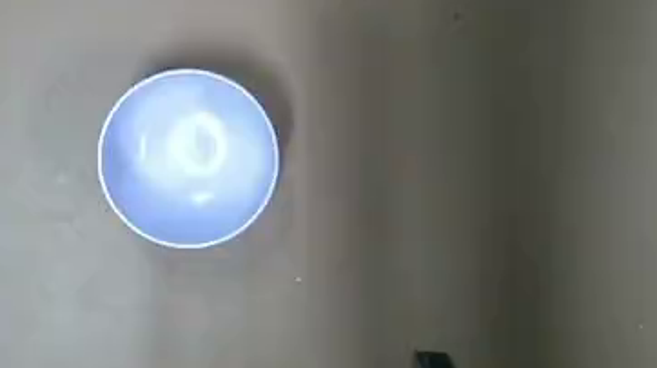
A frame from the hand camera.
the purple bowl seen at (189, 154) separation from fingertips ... 41 cm.
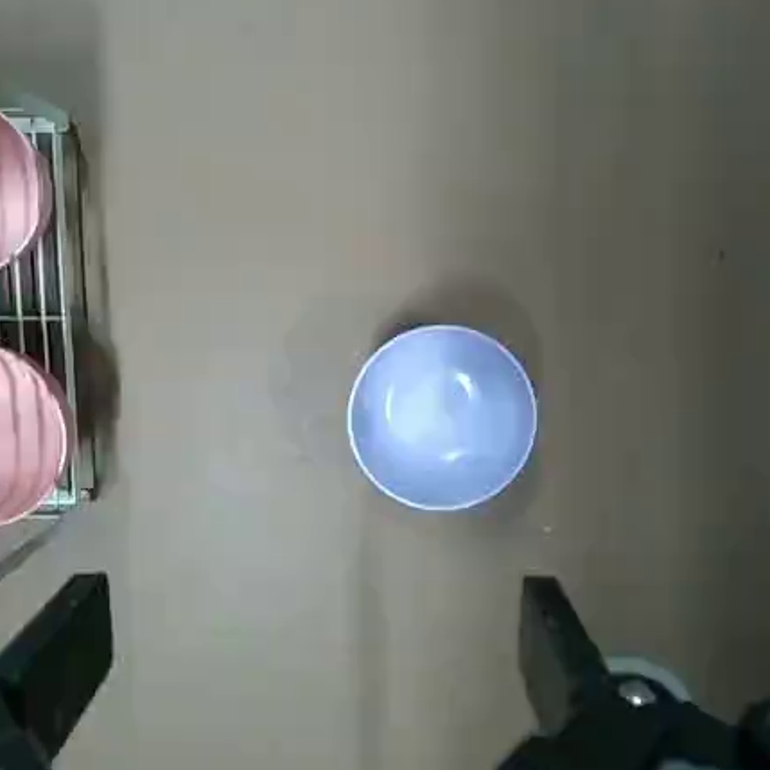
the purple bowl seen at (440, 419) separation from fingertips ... 39 cm.
